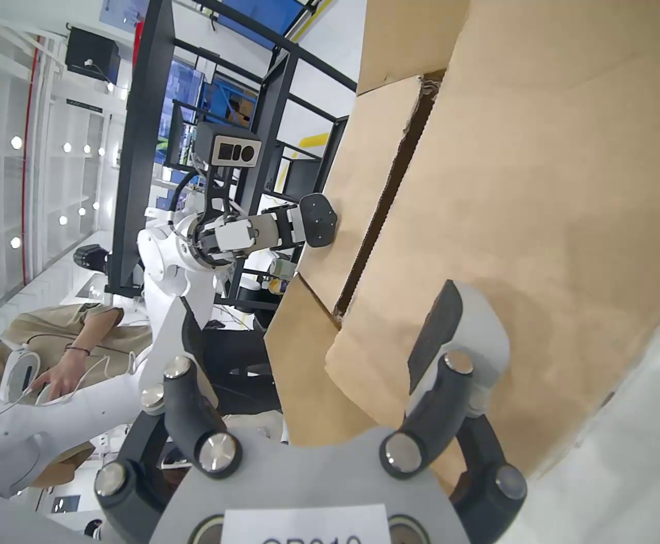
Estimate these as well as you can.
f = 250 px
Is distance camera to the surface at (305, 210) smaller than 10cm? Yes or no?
No
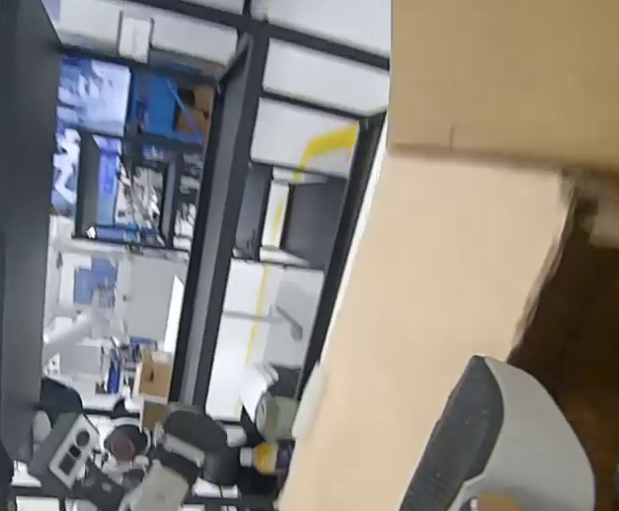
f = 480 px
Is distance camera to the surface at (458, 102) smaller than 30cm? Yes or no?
Yes
